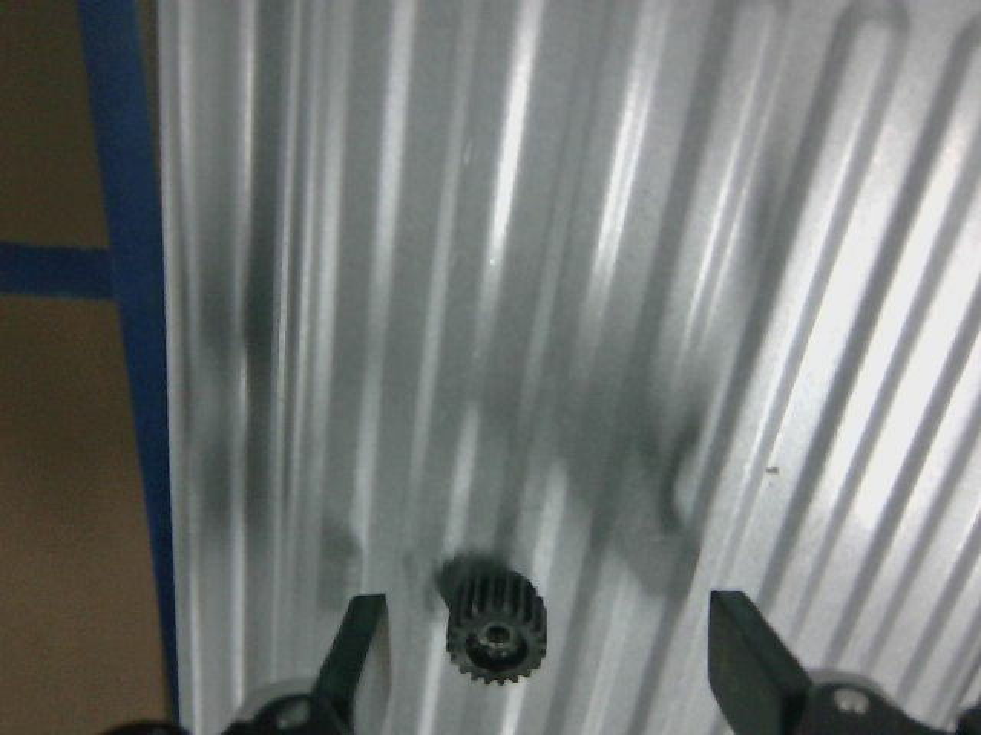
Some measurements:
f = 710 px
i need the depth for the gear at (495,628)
~153 mm.
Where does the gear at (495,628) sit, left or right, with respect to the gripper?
Left.
